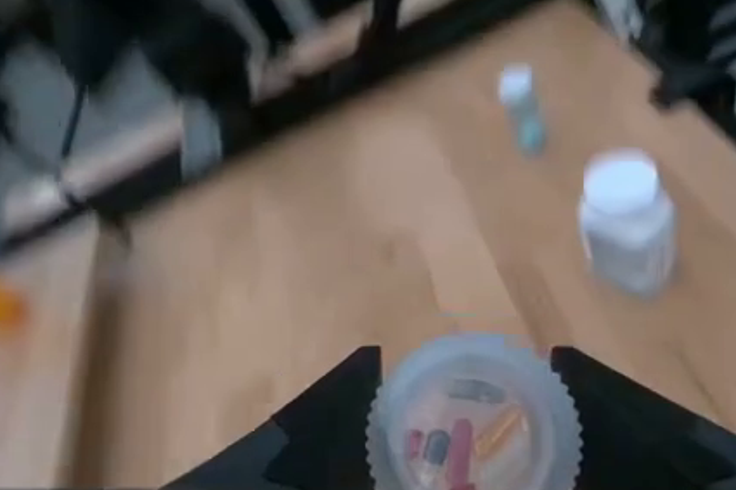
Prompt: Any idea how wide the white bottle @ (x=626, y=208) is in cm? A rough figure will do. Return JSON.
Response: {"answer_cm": 5}

